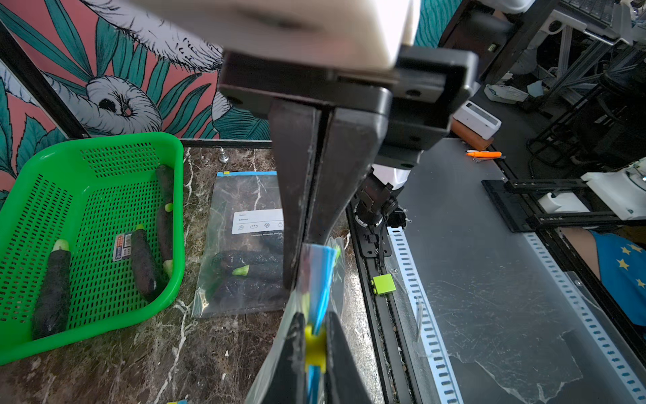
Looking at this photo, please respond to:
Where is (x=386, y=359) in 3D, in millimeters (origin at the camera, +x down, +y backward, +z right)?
(272, -402, 123)

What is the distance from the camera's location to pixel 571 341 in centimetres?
45.1

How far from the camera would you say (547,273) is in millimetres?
535

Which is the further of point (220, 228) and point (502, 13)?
point (220, 228)

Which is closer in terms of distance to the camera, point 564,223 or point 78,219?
point 78,219

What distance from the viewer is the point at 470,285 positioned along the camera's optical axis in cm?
49.4

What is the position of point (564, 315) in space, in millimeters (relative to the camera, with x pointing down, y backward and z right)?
(239, -481, 527)

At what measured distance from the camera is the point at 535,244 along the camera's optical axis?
0.579 meters

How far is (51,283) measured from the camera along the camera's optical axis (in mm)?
375

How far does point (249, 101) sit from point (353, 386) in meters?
0.093

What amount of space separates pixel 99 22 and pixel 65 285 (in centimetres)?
49.2

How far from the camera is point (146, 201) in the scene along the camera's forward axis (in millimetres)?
512

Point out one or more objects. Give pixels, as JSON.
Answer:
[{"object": "blue strip", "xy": [322, 272]}]

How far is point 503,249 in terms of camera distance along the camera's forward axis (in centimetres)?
55.8

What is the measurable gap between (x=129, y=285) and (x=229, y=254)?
7.05 inches

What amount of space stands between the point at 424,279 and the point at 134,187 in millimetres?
689

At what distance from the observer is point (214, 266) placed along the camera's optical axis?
1.431 ft

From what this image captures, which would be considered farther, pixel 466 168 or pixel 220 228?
pixel 466 168
